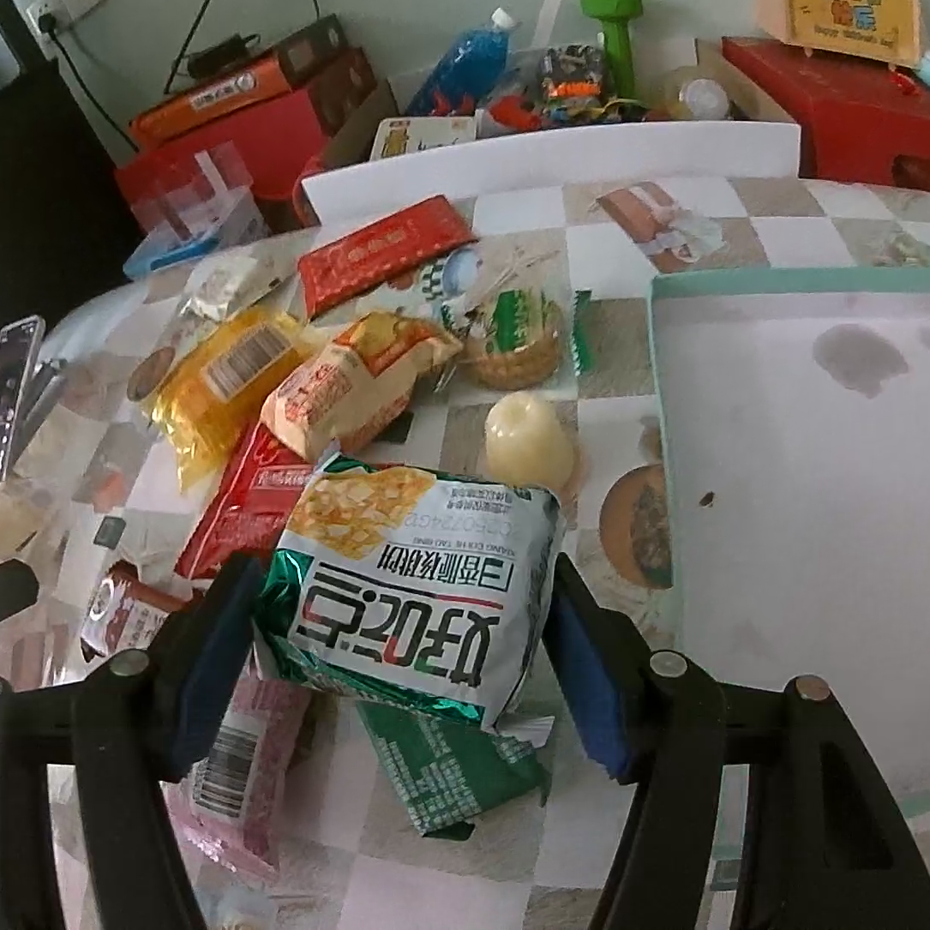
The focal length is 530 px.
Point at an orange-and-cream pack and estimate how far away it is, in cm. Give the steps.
Pixel: (357, 381)
Endpoints: (327, 344), (393, 420)
Span in the image = √((393 - 327)² + (420 - 344)²) = 101 px
Real span ≈ 4.6 cm
Depth = focal length · real span / span in the image = 530 · 4.6 / 101 = 24.1 cm
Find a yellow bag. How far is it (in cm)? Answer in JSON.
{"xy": [225, 390], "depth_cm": 25.2}
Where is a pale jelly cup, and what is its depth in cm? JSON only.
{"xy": [529, 437], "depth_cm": 18.4}
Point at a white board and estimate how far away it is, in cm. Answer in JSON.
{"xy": [555, 159], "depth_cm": 33.5}
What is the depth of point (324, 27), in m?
0.49
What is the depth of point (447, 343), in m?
0.24
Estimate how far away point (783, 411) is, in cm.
17.9
